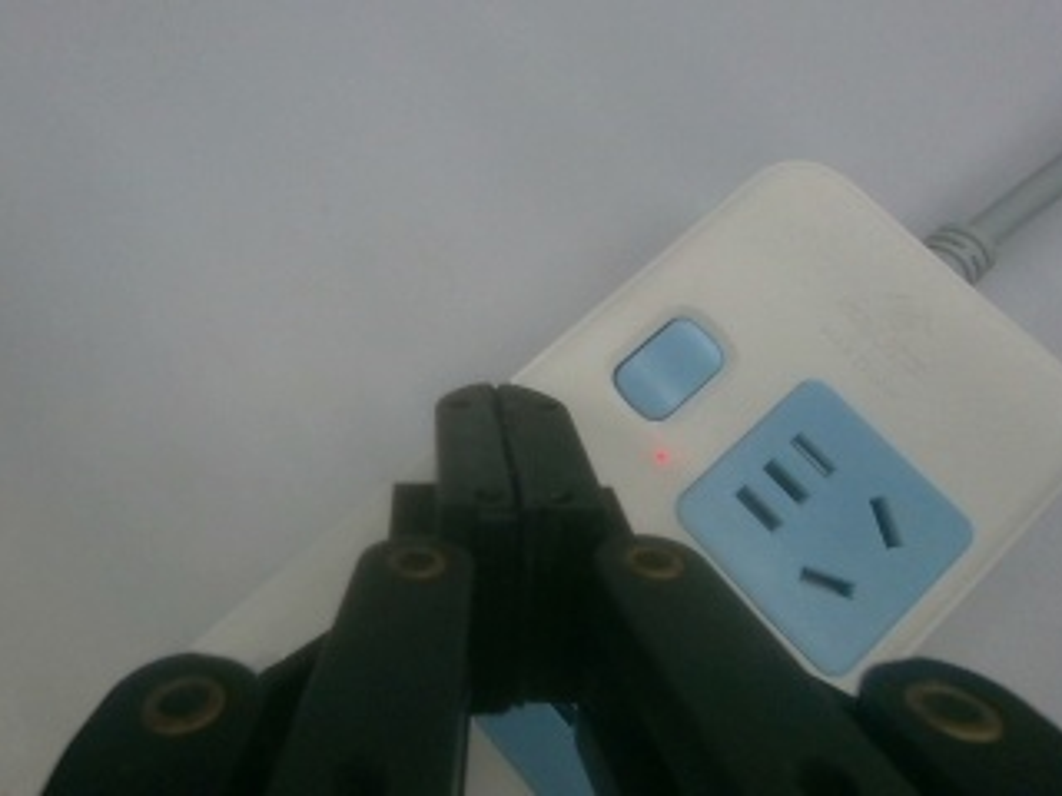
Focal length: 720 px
1. Compared with the pale blue button, which side is the power strip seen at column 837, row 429 on in the image, left or right?
right
2. At a 26 millimetres opening, is the pale blue button narrow enough for the gripper fingers?
yes
